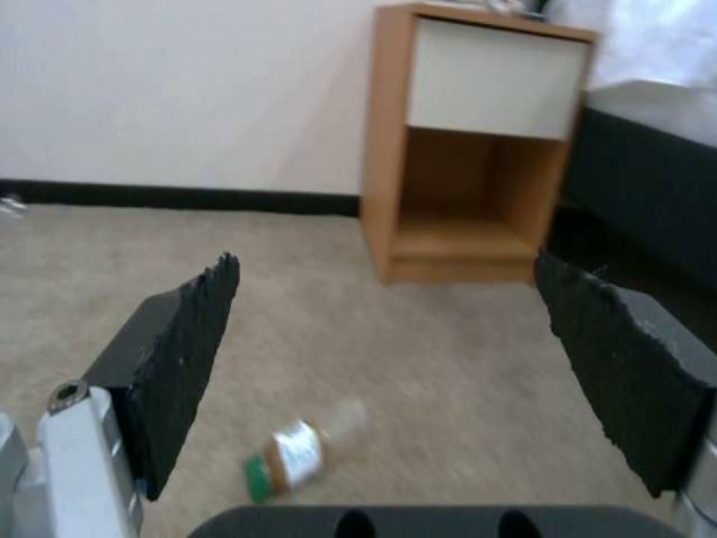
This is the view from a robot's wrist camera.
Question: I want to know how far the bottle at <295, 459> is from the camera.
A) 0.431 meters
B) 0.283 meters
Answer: A

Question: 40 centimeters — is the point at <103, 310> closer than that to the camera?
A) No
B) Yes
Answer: A

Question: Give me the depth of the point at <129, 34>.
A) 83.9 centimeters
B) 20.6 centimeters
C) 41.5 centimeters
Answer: A

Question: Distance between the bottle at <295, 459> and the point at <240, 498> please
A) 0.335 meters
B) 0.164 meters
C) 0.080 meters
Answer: C

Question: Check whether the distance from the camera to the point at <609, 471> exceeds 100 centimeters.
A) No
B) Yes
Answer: A

